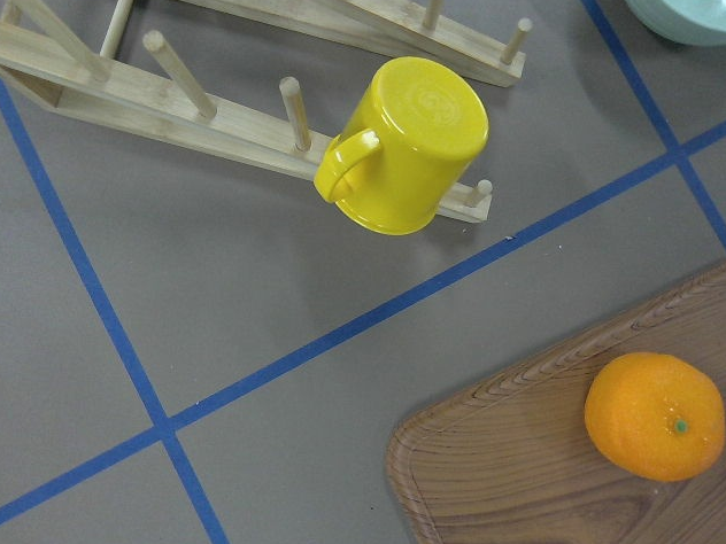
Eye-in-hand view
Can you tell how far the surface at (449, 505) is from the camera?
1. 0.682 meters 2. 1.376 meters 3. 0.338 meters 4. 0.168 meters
3
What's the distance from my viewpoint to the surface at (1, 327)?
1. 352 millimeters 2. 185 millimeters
1
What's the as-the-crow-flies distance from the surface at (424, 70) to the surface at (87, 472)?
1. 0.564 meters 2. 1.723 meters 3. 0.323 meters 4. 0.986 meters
3
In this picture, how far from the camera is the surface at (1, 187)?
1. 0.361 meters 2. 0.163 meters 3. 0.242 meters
1
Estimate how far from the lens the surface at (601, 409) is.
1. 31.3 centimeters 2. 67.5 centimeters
1
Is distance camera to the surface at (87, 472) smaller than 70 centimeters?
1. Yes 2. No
1
